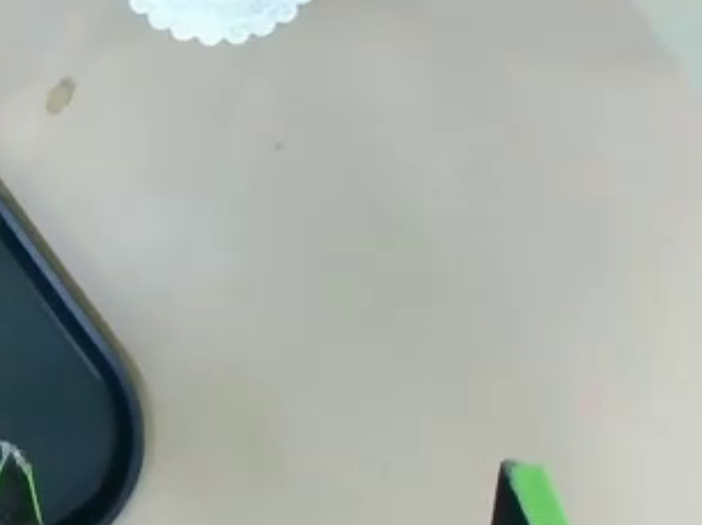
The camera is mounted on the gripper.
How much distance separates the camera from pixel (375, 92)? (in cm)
Roughly 35.3 cm.
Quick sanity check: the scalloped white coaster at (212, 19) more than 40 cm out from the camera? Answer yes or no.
No.
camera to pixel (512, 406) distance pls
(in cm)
Roughly 36.3 cm.
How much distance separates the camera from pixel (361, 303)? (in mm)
Roughly 355 mm.
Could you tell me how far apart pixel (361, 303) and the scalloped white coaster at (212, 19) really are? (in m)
Roughly 0.138 m.
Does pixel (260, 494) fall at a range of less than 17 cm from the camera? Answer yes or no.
No.
